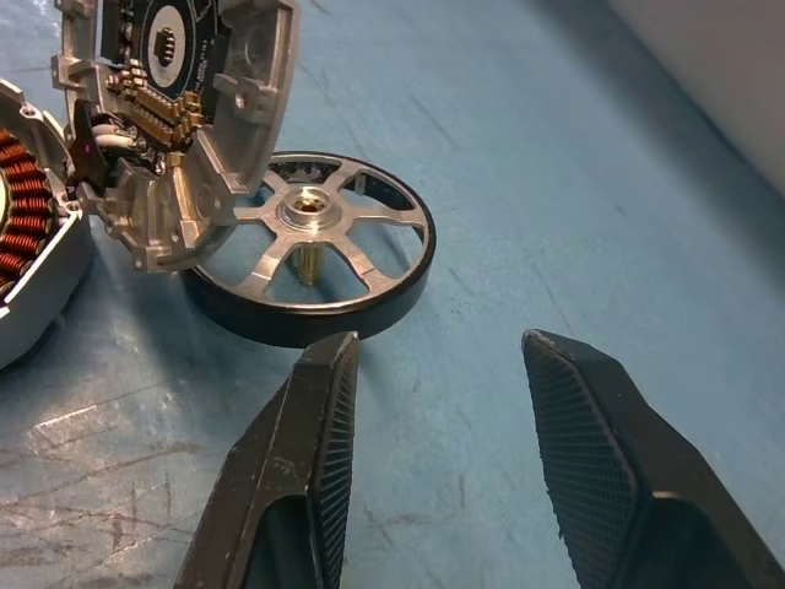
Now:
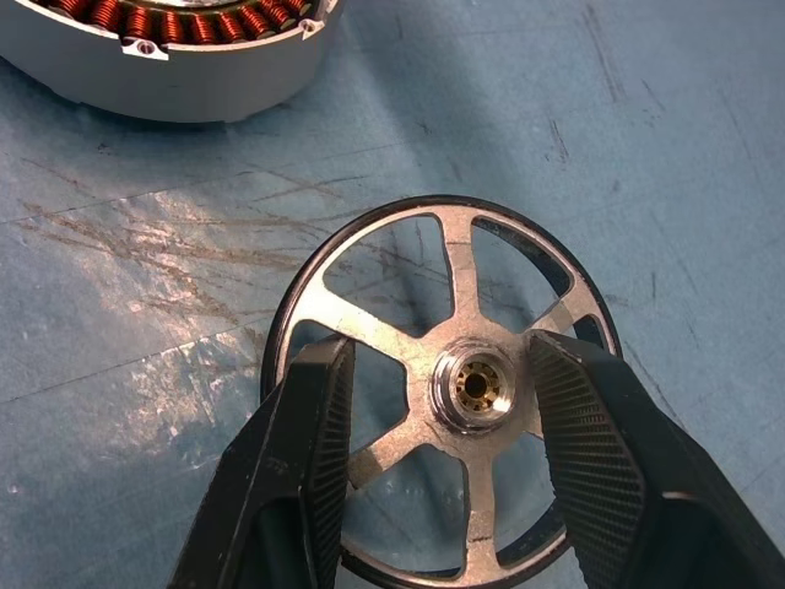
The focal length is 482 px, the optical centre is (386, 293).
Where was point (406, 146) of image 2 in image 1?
[162, 389]
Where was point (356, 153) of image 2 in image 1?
[96, 408]
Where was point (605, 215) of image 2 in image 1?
[402, 421]
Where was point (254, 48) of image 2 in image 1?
moved
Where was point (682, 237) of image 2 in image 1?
[495, 428]
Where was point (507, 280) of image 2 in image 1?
hidden
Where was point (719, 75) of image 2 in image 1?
[532, 249]
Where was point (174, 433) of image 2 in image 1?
out of view
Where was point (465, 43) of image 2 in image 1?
[248, 265]
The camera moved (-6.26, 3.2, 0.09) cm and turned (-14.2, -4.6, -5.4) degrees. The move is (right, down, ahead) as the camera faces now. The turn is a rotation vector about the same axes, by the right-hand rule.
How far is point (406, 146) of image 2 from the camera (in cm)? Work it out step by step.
Match in image 1: (162, 389)
Lens distortion: small
Corrected for the turn = (162, 389) rotated by (14.2, 4.6, 5.4) degrees = (208, 249)
Shift in x = 208 - 406 = -198 px
Pixels from centre = 208 - 386 = -178 px
Depth = (focal length · move right - pixels from centre · move ahead) / shift = (482 · (-6.26) - (-178) · 0.09) / (-198) = (-3017.32 - (-16.02)) / (-198) = -3001.3 / (-198) = 15.2 cm
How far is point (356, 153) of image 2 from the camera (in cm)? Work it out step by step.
Match in image 1: (96, 408)
Lens distortion: small
Corrected for the turn = (96, 408) rotated by (14.2, 4.6, 5.4) degrees = (148, 260)
Shift in x = 148 - 356 = -208 px
Pixels from centre = 148 - 386 = -238 px
Depth = (focal length · move right - pixels from centre · move ahead) / shift = (482 · (-6.26) - (-238) · 0.09) / (-208) = (-3017.32 - (-21.42)) / (-208) = -2995.9 / (-208) = 14.4 cm
